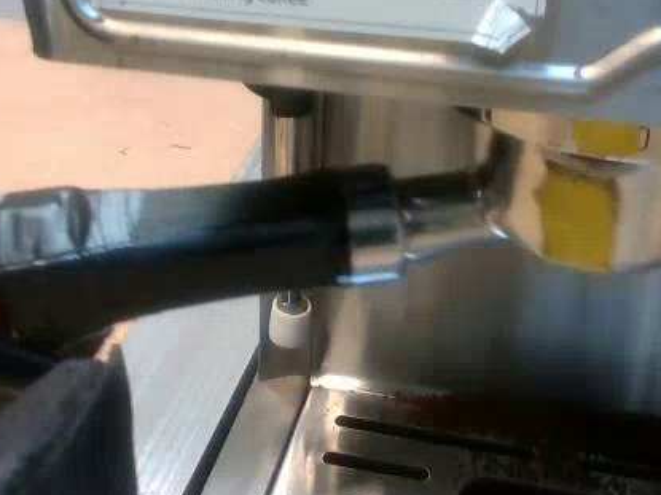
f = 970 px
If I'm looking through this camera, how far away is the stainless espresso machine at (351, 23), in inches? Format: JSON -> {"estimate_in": 6.0}
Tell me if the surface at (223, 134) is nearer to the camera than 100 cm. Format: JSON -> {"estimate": true}
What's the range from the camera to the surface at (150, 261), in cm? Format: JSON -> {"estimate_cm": 20.1}
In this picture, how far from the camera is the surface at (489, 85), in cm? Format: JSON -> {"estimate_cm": 15.1}
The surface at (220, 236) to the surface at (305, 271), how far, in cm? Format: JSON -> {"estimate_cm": 2.0}
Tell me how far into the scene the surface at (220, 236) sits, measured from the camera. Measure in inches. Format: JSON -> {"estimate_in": 8.0}
